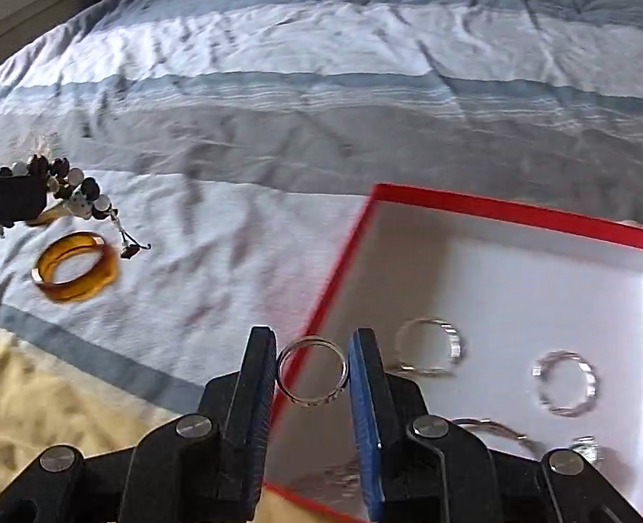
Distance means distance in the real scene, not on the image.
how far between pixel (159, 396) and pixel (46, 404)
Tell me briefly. My estimate is 89 mm.
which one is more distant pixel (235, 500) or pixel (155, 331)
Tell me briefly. Pixel (155, 331) is further away.
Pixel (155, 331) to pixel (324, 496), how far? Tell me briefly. Roughly 163 mm in a straight line.
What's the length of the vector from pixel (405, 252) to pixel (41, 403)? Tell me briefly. approx 278 mm
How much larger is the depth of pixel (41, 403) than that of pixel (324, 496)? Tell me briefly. By about 48 mm.
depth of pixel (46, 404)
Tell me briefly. Somewhere near 258 mm.
